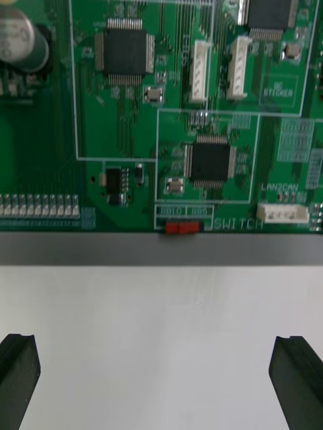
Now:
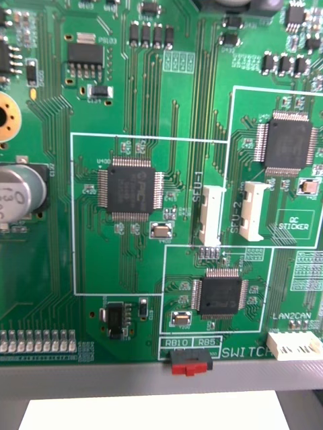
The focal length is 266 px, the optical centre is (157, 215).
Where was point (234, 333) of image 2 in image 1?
[225, 203]
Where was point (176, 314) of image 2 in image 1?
[170, 181]
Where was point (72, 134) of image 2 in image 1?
out of view
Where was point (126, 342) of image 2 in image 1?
[124, 209]
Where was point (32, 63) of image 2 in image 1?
out of view
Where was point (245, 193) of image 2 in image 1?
[230, 56]
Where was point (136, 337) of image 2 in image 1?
[133, 204]
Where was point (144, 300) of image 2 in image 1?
[140, 165]
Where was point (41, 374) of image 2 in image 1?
[49, 240]
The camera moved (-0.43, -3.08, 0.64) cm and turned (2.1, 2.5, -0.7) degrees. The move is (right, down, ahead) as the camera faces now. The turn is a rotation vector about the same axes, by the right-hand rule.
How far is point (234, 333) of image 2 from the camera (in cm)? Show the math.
In image 1: (225, 203)
Lens distortion: small
With the camera's turn undone = (225, 203) rotated by (-2.1, -2.5, 0.7) degrees = (213, 214)
Parallax in y = 214 - 333 = -119 px
Pixels from centre = 214 - 215 = -1 px
Depth = (focal length * move down - pixels from centre * move ahead) / parallax = (266 * (-3.08) - (-1) * 0.64) / (-119) = (-819.28 - (-0.64)) / (-119) = -818.64 / (-119) = 6.9 cm
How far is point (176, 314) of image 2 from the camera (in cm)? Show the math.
In image 1: (170, 181)
Lens distortion: small
With the camera's turn undone = (170, 181) rotated by (-2.1, -2.5, 0.7) degrees = (159, 191)
Parallax in y = 191 - 314 = -123 px
Pixels from centre = 191 - 215 = -24 px
Depth = (focal length * move down - pixels from centre * move ahead) / parallax = (266 * (-3.08) - (-24) * 0.64) / (-123) = (-819.28 - (-15.36)) / (-123) = -803.92 / (-123) = 6.5 cm
